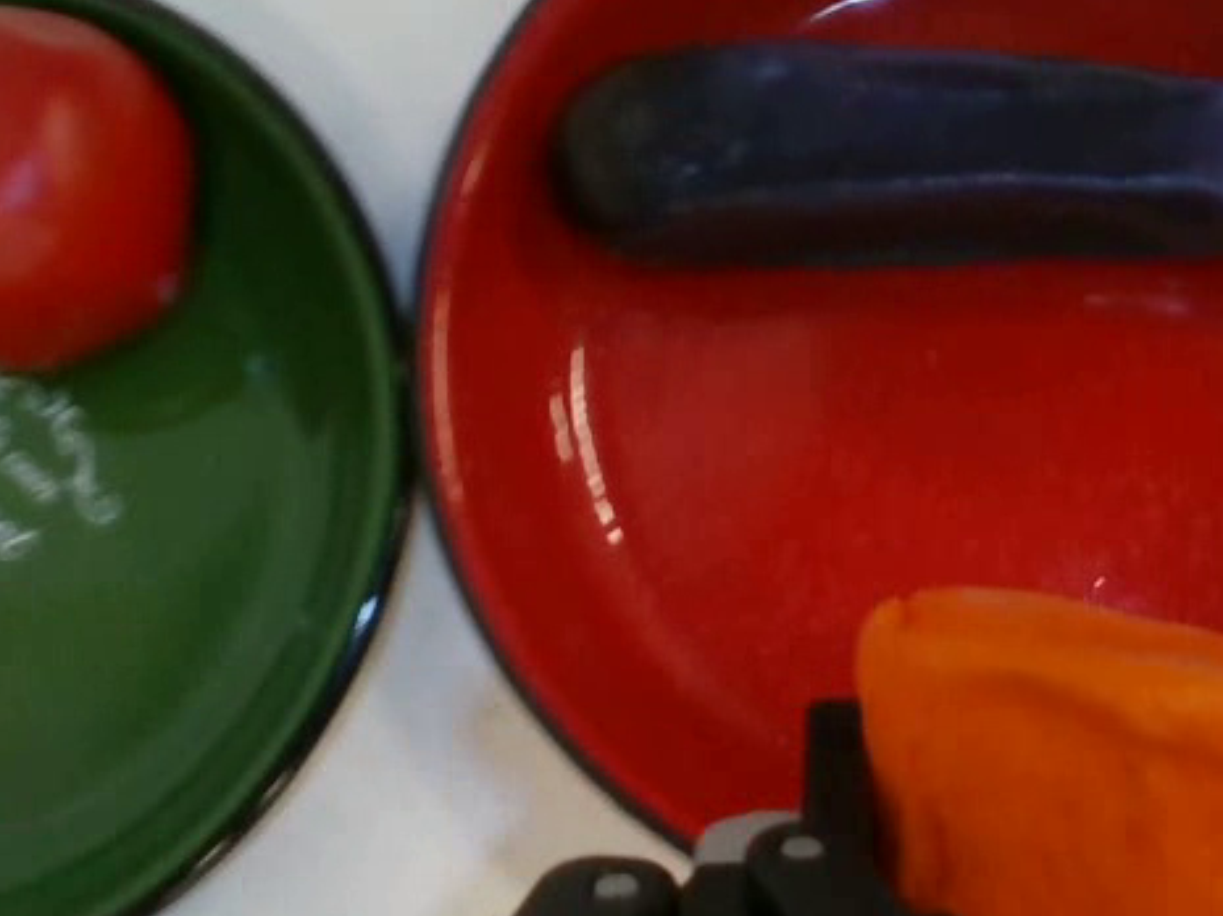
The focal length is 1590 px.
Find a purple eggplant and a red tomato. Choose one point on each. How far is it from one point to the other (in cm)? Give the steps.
Purple eggplant: at (1000, 151), depth ~ 32.6 cm
Red tomato: at (53, 182), depth ~ 31.5 cm
Difference in the image plane ~ 18.8 cm
Depth difference = 32.6 - 31.5 = 1.1 cm
Total distance = sqrt(difference in the image plane**2 + depth difference**2) = sqrt(18.8**2 + 1.1**2) = 18.8 cm
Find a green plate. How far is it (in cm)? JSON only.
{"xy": [182, 709], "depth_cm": 34.7}
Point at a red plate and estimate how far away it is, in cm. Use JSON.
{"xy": [740, 525], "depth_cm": 34.9}
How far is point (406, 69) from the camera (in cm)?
37.7
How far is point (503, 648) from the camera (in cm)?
31.3
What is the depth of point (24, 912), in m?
0.326
